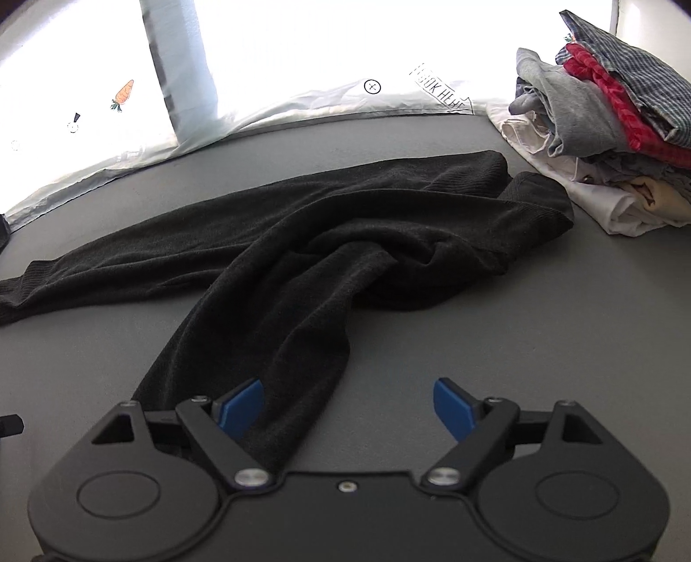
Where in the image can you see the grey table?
(475,340)

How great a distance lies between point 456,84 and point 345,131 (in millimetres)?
236

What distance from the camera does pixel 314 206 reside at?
0.813 feet

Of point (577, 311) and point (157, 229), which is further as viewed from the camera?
point (157, 229)

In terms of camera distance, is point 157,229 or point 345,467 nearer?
point 345,467

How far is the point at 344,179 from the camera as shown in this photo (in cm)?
35.3

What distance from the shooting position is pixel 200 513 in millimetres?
41

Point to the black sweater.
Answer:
(300, 243)

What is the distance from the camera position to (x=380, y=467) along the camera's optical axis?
16.3cm

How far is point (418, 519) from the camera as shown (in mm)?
43

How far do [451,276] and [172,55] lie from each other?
513mm

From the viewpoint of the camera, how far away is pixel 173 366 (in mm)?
188

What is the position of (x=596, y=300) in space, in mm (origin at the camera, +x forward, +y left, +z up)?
(225, -219, -13)

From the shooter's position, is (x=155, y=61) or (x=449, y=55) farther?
(x=449, y=55)

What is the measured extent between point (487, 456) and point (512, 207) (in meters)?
0.248

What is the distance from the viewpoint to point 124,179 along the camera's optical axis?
47.2 cm

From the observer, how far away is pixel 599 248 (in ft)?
0.880

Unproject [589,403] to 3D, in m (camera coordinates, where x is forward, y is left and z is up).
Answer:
(0.168, -0.168, -0.082)

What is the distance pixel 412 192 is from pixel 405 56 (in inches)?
14.43
